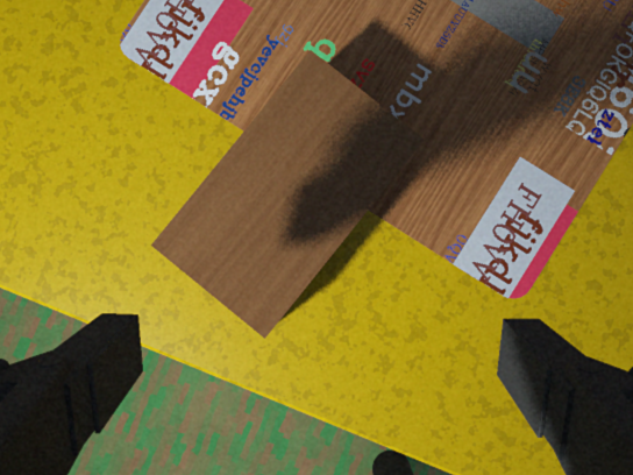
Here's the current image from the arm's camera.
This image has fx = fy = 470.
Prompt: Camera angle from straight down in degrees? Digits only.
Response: 2

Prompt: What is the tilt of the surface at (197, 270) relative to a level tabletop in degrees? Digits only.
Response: 0

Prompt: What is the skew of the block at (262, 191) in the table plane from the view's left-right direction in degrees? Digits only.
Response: 51

